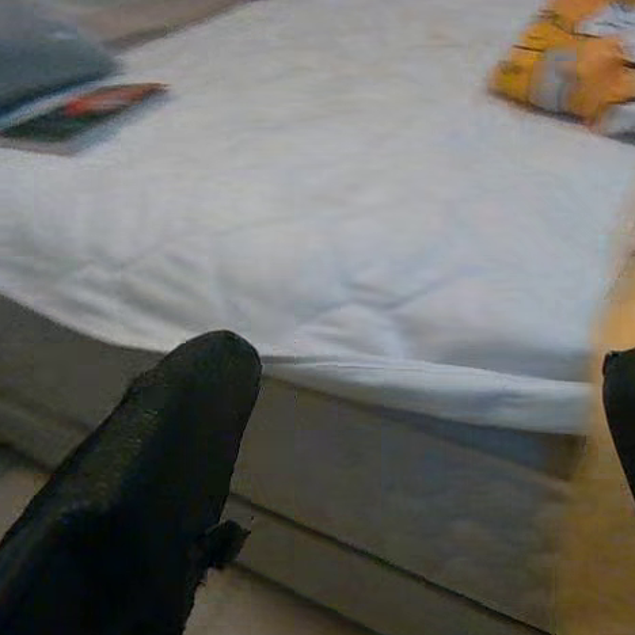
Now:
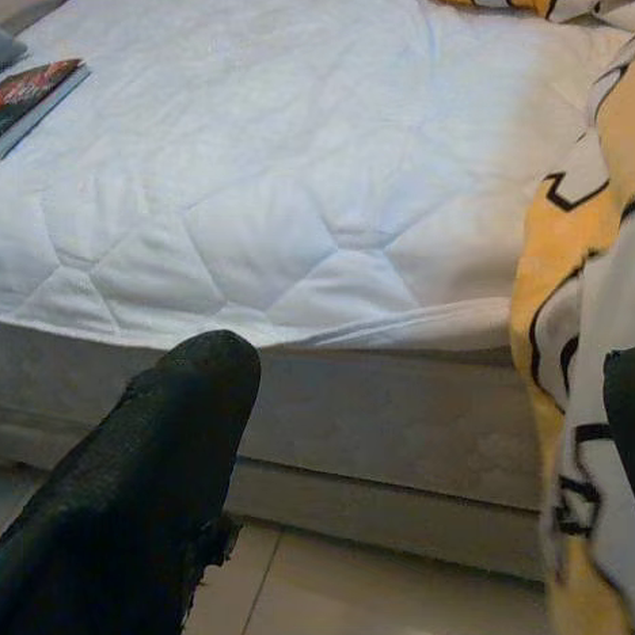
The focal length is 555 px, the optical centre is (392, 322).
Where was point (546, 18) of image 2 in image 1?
[590, 129]
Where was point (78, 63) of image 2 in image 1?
[163, 88]
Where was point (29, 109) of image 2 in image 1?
[105, 119]
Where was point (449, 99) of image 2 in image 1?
[486, 186]
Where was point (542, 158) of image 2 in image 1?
[559, 258]
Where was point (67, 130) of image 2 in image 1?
[133, 144]
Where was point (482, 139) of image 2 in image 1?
[508, 227]
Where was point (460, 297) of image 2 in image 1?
[453, 372]
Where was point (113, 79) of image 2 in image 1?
[187, 107]
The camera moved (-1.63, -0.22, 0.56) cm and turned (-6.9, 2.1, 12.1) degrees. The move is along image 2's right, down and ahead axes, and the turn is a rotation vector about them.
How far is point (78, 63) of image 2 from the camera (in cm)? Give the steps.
Same point in image 1: (163, 88)
Lens distortion: small
Corrected for the turn = (163, 88) rotated by (6.9, -2.1, -12.1) degrees = (70, 61)
Shift in x = 70 - 78 = -8 px, too small to triangulate
Depth ≈ 71.9 cm
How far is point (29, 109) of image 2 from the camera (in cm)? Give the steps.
Same point in image 1: (105, 119)
Lens distortion: too large to triangulate
Depth ≈ 65.0 cm
